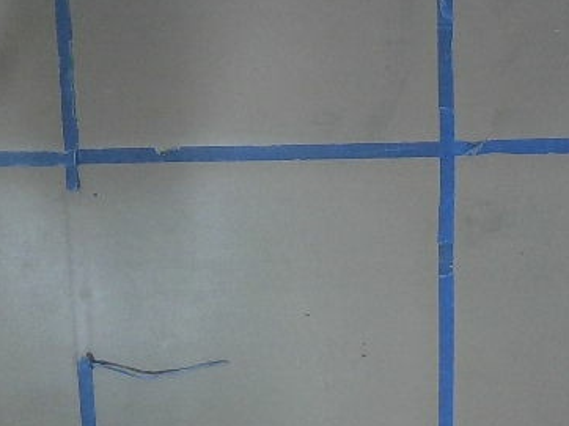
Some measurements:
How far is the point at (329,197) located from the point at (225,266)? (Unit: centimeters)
~8.4 centimeters
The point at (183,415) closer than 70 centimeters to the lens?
yep
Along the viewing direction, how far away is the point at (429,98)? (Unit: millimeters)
~469 millimeters
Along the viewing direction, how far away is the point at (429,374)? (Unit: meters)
~0.492 meters
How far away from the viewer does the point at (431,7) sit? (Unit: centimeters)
~46.2 centimeters
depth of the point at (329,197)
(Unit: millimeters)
~483 millimeters
